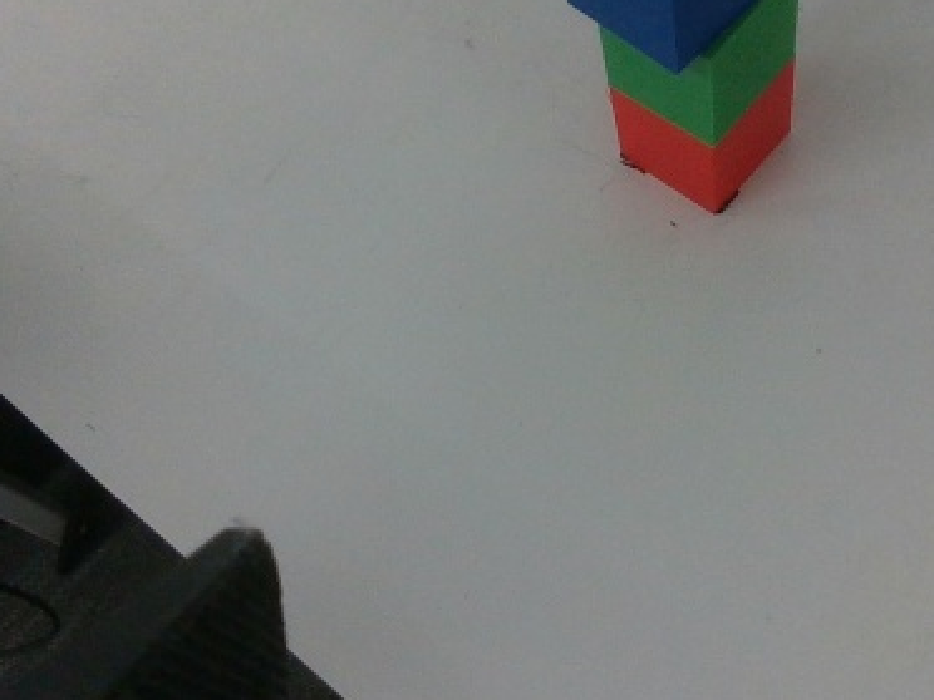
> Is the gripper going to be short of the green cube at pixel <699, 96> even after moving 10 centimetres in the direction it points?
Yes.
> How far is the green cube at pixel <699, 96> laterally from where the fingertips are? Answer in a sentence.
Compared with the fingertips, the green cube at pixel <699, 96> sits off to the side by 3.9 centimetres to the right.
